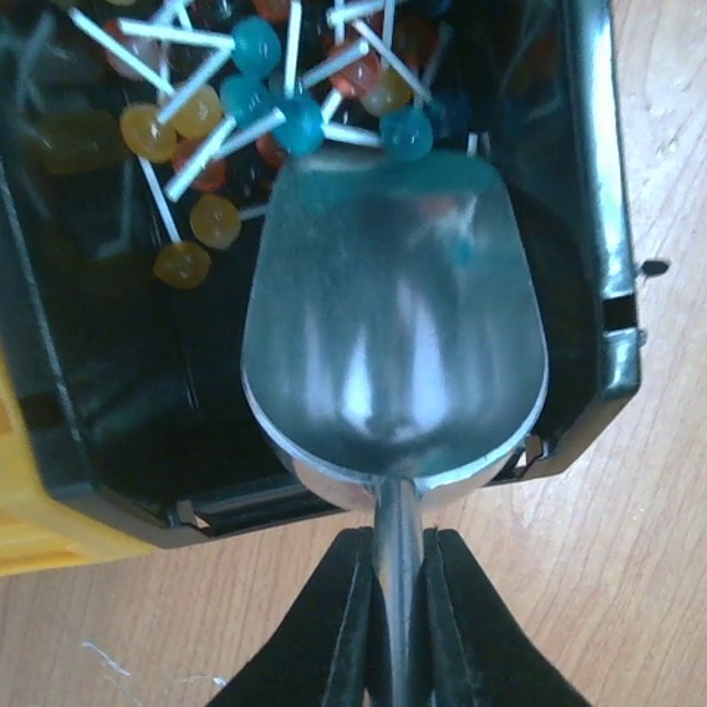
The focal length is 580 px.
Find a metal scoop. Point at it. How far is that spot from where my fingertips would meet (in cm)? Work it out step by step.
Where the fingertips would meet: at (400, 564), depth: about 9.5 cm
Metal scoop: at (394, 346), depth: about 10.0 cm
Forward = object depth - fingertip depth = 10.0 - 9.5 = 0.5 cm
Right of the fingertips: about -0.1 cm
Down from the fingertips: about -3.6 cm
Total distance = sqrt(forward^2 + right^2 + down^2) = sqrt(0.5^2 + (-0.1)^2 + (-3.6)^2) = 3.6 cm
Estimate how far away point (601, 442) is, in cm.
20.5
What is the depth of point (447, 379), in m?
0.10
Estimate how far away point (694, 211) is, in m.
0.19
